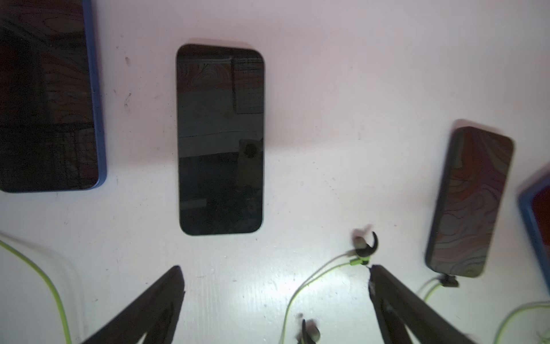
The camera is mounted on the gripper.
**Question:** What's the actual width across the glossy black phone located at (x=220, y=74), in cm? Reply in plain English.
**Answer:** The physical width of the glossy black phone located at (x=220, y=74) comes out to 7.0 centimetres.

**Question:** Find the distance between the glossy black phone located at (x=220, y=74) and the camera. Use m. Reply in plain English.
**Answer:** Measured from the camera, the glossy black phone located at (x=220, y=74) is 0.158 metres away.

